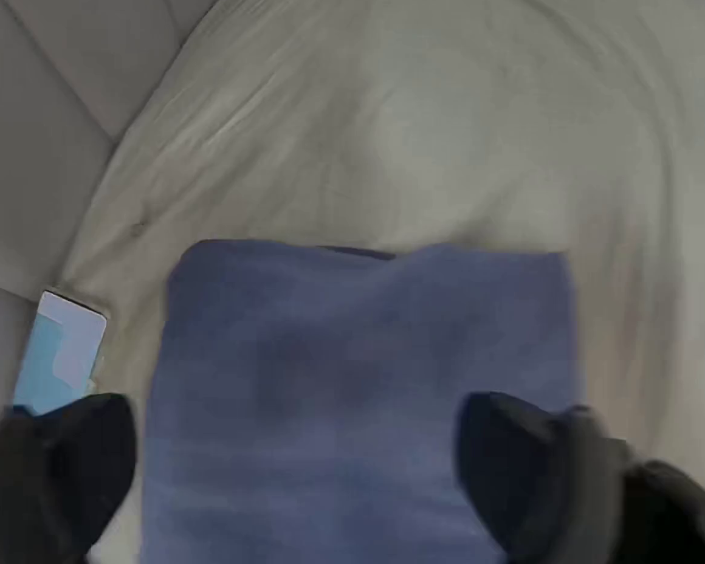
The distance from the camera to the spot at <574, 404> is 16 centimeters.
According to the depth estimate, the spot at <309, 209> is 20 centimeters from the camera.
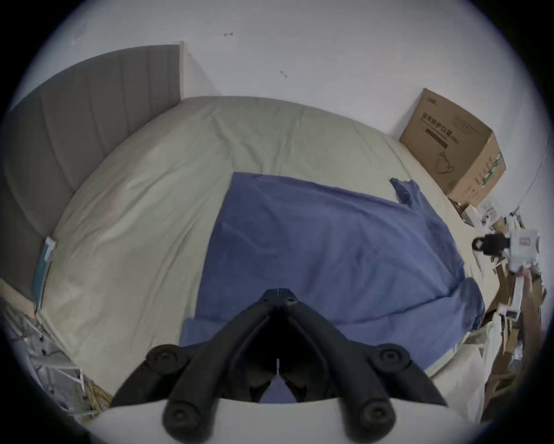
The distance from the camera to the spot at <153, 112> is 47 centimeters.
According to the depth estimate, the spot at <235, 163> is 33 centimeters from the camera.
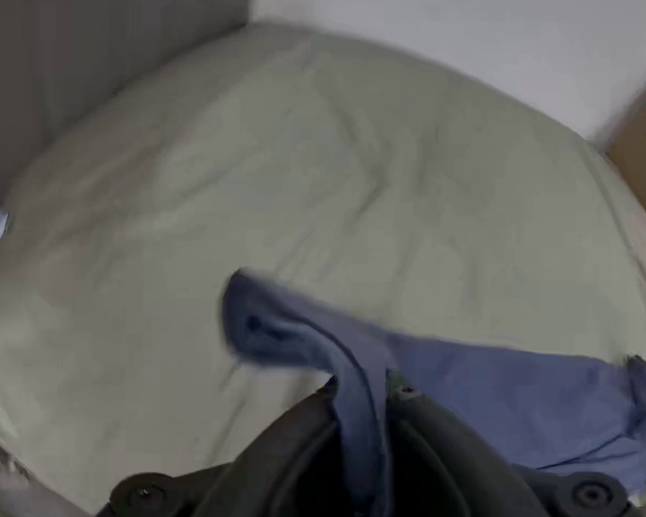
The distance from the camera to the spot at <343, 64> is 63 centimeters.
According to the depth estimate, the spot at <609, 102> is 71 centimeters from the camera.
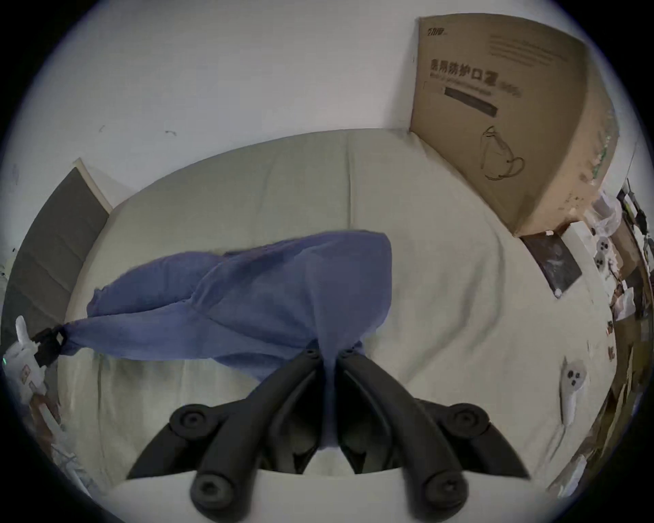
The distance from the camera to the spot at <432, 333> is 21 centimeters.
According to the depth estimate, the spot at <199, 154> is 56 centimeters from the camera.
